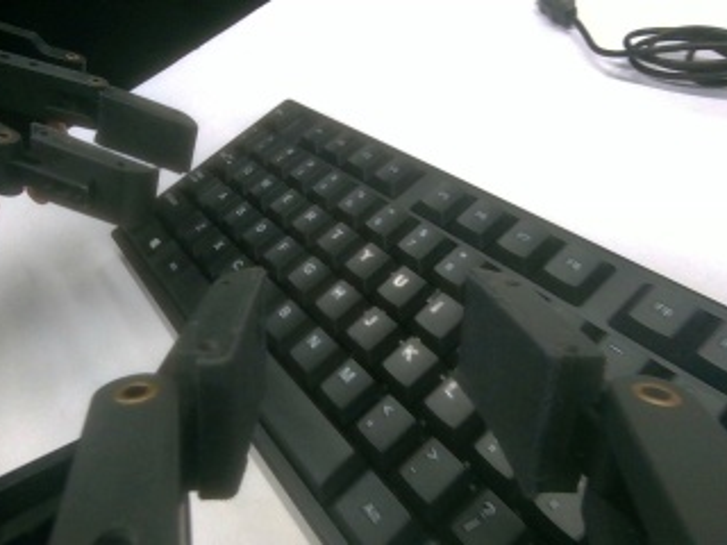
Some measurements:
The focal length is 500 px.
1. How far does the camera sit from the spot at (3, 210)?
32.9 centimeters
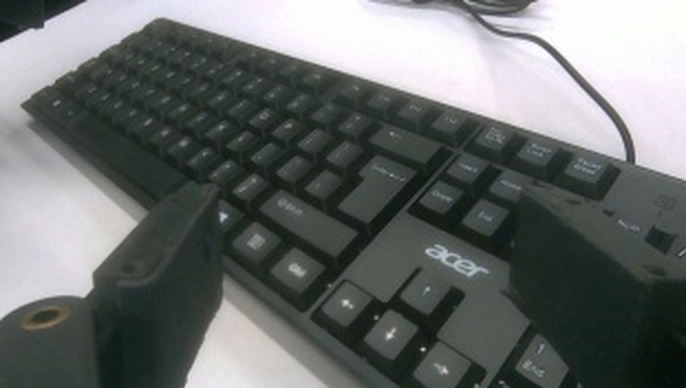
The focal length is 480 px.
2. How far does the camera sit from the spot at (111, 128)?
27.7 centimeters
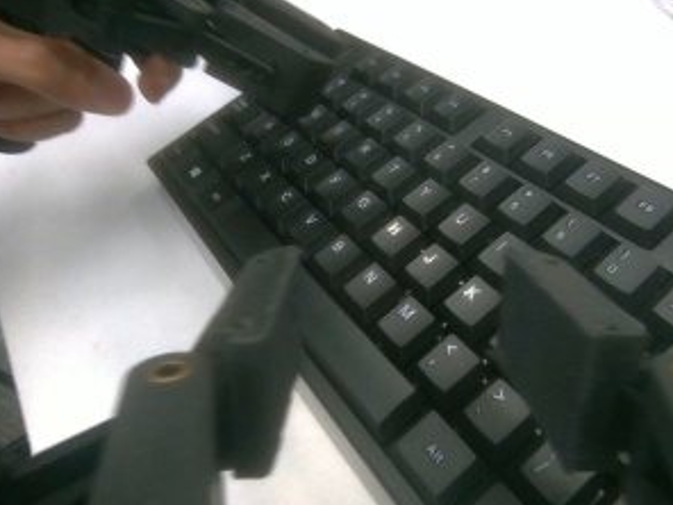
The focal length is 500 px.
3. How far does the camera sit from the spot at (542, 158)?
17.3 centimeters
